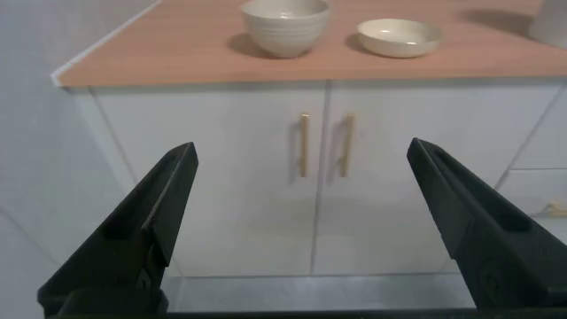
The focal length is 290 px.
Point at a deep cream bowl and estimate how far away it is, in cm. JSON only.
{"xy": [285, 24], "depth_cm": 39.1}
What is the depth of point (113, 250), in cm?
7.3
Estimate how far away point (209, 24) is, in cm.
63.7
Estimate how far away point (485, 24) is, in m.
0.648
